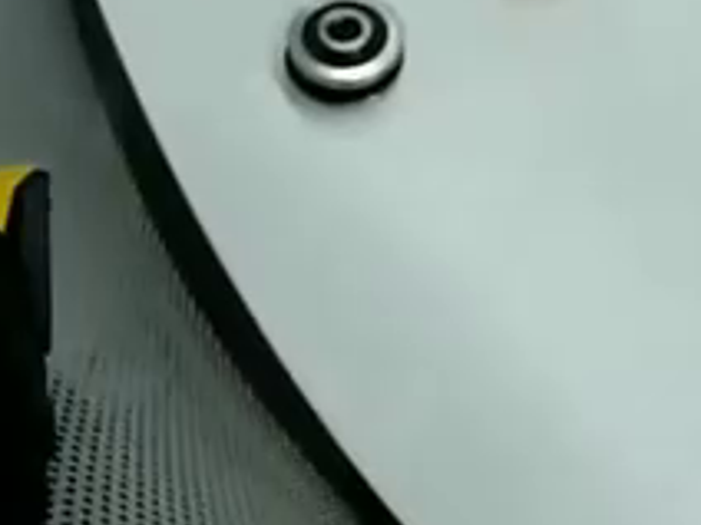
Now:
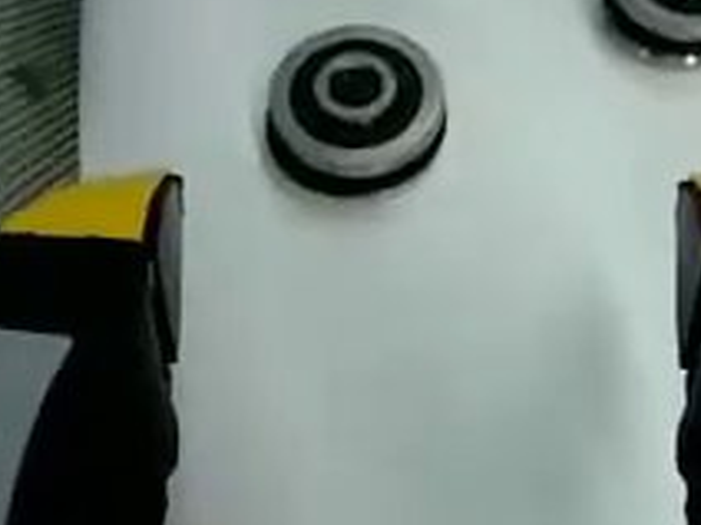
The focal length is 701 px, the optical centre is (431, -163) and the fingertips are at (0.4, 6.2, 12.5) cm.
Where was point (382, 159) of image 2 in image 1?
[371, 73]
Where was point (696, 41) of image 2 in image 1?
out of view
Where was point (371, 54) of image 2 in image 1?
[351, 9]
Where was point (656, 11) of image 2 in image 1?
out of view
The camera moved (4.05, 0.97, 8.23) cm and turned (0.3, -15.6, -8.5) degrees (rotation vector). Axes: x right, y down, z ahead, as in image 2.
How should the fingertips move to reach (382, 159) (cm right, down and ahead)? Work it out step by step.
In image 1: (371, 73)
Lens distortion: large, but it mostly cancels out here
Corrected for the turn = (371, 73) rotated by (-0.3, 15.6, 8.5) degrees = (528, 82)
Parallax in x = 528 - 382 = 146 px
Pixels from centre = 528 - 431 = 97 px
Depth = (focal length * move right - pixels from centre * move ahead) / parallax = (701 * 4.05 - 97 * 8.23) / 146 = (2839.05 - 798.31) / 146 = 2040.74 / 146 = 14.0 cm
Right of the camera: about -1.0 cm
Down from the camera: about 7.0 cm
Offset = (right, down, depth) - fingertips = (-1.0, 7.0, 14.0) - (0.4, 6.2, 12.5) = (-1.4, 0.8, 1.5) cm
Between the fingers? maybe
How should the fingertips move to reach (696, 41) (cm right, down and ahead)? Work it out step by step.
In image 1: out of view, so can't triangulate
Depth by eye: about 17.2 cm
Right of the camera: about 7.1 cm
Down from the camera: about 5.5 cm
Offset = (right, down, depth) - fingertips = (7.1, 5.5, 17.2) - (0.4, 6.2, 12.5) = (6.7, -0.7, 4.7) cm
Between the fingers? no
